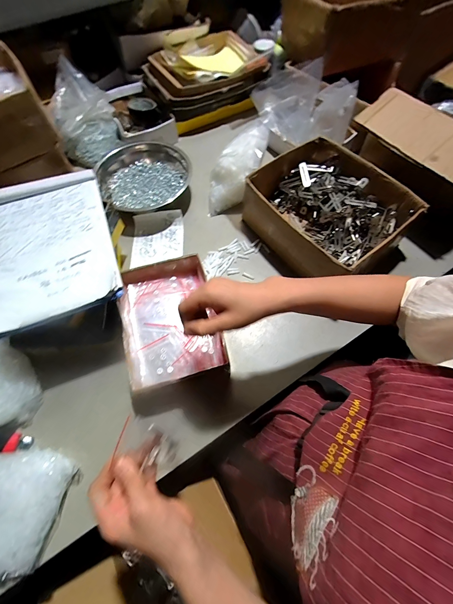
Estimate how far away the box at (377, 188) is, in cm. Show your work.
Opposite edges: (275, 157), (382, 259)
Actual size ≈ 34.6 cm
Apparent size = √((382 − 275)² + (259 − 157)²) = 148 px
Focal length ≈ 260 px
Depth = focal length × actual size ÷ apparent size = 260 × 34.6 ÷ 148 = 60.8 cm
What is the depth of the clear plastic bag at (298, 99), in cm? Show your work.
Opposite edges: (251, 98), (356, 98)
Actual size ≈ 29.5 cm
Apparent size = 356 − 251 = 105 px
Depth = focal length × actual size ÷ apparent size = 260 × 29.5 ÷ 105 = 73.0 cm
